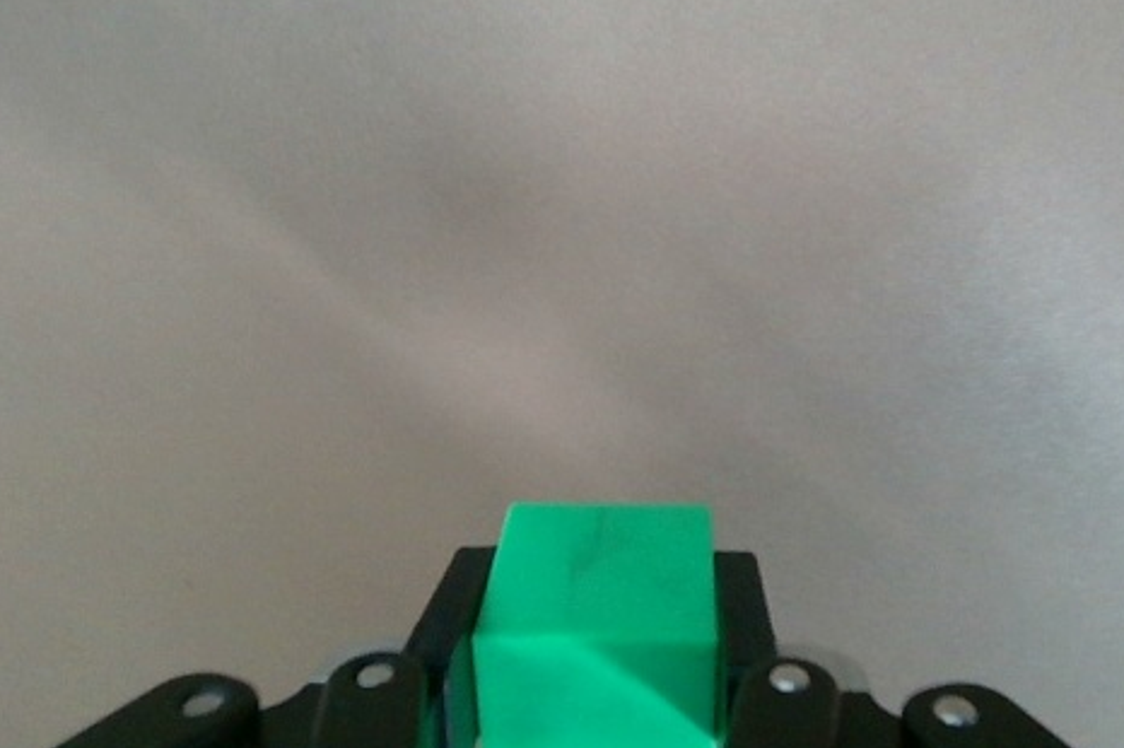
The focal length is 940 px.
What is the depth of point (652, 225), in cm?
23.8
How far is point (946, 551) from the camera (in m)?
0.265
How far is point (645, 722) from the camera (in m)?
0.129
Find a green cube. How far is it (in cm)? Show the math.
Position in the image: (599, 628)
Edges: (476, 662), (717, 662)
Apparent size = 717 - 476 = 241 px
True size ~ 3.3 cm
Distance = focal length * true size / apparent size = 940 * 3.3 / 241 = 12.9 cm
